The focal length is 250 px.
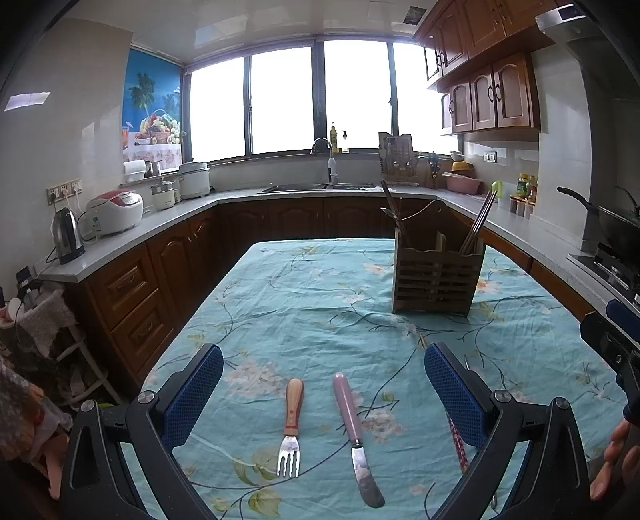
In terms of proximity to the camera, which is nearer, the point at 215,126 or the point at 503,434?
the point at 503,434

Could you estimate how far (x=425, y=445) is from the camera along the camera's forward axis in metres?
0.190

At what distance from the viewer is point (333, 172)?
5.817 ft

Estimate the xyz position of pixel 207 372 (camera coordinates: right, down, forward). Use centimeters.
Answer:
(-4.9, 4.1, 8.9)

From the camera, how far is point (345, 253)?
2.131ft

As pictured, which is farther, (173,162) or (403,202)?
(173,162)

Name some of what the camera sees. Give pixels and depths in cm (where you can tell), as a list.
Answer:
- sink (320, 186)
- wooden-handled fork (291, 428): 21.8 cm
- slatted wooden utensil holder (437, 280): 36.9 cm
- pink-handled knife (354, 428): 21.7 cm
- patterned chopstick (456, 440)
- kettle (67, 236)

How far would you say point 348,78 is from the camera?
1681 mm

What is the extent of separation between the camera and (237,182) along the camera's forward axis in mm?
2010

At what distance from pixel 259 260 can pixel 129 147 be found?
169.0 centimetres

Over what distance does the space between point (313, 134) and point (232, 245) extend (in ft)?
3.987

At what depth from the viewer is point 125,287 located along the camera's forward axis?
0.748m

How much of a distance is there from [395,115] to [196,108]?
1.938 metres

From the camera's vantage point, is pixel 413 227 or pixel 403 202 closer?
pixel 413 227

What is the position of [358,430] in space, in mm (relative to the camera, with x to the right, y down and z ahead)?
(35, 162, 215)

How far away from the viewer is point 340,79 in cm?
168.9

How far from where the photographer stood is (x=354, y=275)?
0.536 metres

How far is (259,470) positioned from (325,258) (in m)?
0.508
